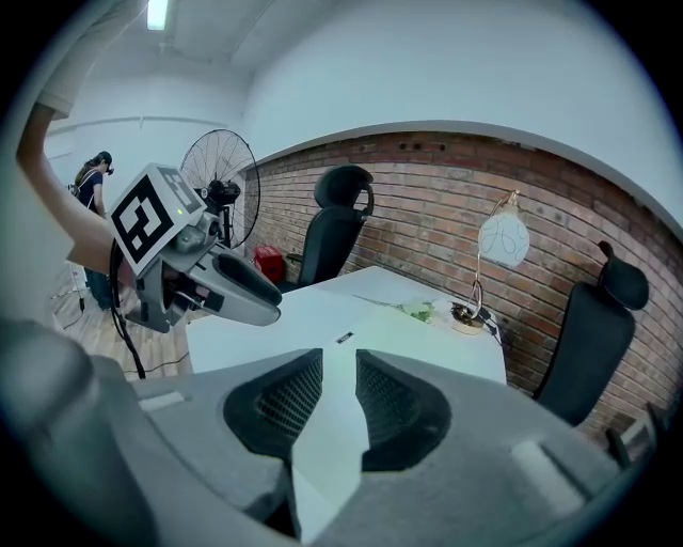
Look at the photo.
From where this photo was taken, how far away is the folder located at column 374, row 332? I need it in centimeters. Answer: 33.8cm
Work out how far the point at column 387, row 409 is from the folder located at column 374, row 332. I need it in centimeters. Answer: 27.6cm
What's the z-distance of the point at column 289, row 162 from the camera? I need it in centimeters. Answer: 123.5cm
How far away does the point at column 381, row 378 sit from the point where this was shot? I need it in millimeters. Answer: 77mm
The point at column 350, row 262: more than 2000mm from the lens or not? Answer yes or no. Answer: No
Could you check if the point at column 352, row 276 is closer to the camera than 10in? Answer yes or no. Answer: No
